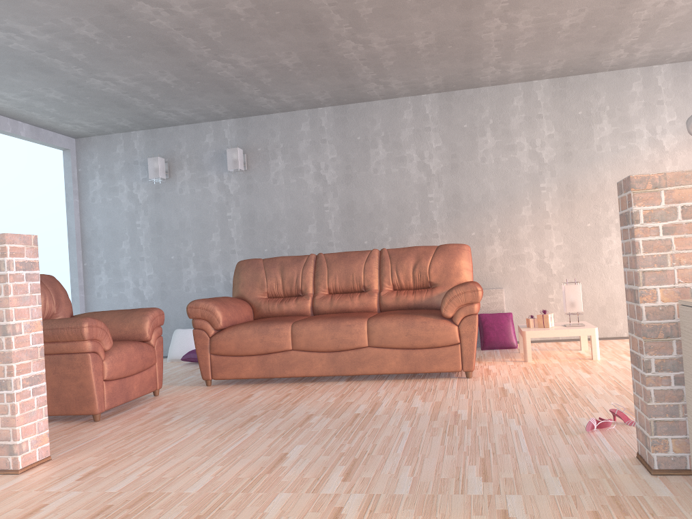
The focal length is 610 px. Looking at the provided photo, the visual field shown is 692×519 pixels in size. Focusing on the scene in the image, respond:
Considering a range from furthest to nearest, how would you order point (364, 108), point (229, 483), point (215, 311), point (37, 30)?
point (364, 108), point (215, 311), point (37, 30), point (229, 483)

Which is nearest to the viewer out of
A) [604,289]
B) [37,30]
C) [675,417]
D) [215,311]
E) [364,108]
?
[675,417]

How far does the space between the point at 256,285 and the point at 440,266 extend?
1.56m

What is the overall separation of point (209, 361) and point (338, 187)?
2372 mm

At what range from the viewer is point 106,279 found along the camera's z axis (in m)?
6.64

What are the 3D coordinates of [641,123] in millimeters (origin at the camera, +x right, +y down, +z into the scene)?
(2701, -1240, 5521)

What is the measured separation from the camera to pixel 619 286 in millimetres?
5552

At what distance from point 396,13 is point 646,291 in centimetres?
267

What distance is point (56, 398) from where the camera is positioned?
3587mm

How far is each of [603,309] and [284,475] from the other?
4.15 m

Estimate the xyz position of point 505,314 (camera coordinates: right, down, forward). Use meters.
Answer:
(1.46, 0.50, 5.55)

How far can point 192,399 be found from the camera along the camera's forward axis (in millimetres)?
4078

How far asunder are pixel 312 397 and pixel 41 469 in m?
1.64

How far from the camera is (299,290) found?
5.10 metres

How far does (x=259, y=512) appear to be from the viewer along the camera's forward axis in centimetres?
202

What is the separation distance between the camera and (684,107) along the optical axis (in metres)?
5.45

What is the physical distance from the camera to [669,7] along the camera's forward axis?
4217 millimetres

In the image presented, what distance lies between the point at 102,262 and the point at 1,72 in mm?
2518

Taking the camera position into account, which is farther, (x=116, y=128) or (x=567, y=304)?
(x=116, y=128)

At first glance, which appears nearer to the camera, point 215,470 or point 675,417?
point 675,417

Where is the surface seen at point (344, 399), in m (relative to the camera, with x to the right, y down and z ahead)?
(-0.01, 0.86, 3.74)

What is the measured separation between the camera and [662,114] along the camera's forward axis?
216 inches

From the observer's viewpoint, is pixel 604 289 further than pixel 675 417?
Yes
